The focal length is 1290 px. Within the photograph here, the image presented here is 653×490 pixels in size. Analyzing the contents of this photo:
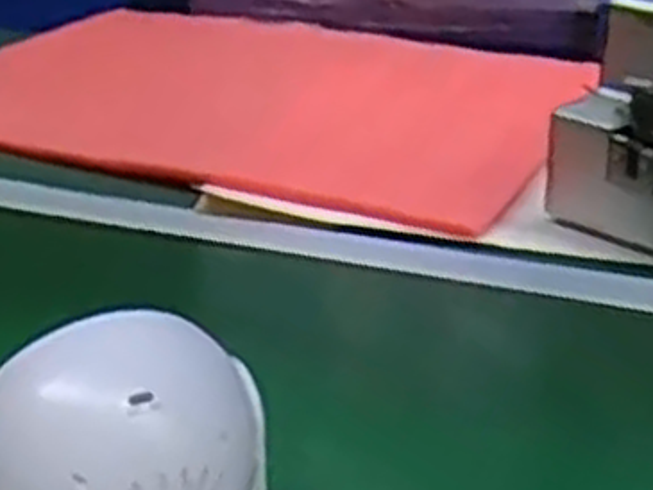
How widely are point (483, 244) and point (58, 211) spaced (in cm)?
29.4

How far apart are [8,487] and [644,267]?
19.09 inches

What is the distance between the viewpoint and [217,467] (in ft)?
1.560

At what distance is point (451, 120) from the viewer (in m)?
1.090

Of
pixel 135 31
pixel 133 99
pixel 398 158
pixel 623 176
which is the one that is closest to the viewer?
pixel 623 176

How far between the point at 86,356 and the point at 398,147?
0.610 metres

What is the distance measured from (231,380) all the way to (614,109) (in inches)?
16.86

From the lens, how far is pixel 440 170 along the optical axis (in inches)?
40.02

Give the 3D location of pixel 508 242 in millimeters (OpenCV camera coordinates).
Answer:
(120, -2, 852)

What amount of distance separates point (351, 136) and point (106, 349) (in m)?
0.613

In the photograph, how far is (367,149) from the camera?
1.049 meters

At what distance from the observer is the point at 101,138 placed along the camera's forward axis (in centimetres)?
108.8

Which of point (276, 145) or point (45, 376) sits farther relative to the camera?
point (276, 145)

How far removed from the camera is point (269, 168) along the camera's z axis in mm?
1013

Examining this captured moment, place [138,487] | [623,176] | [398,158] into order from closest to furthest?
[138,487], [623,176], [398,158]

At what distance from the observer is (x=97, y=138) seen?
108.7 centimetres

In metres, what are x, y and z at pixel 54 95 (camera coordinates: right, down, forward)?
(-0.244, -0.134, 1.162)

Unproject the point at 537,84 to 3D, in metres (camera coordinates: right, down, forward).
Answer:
(0.183, -0.139, 1.120)

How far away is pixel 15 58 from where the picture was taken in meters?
1.213

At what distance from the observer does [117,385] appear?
1.536ft

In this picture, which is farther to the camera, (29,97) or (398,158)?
(29,97)

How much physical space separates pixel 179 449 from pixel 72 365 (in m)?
0.051

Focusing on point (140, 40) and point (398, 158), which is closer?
point (398, 158)
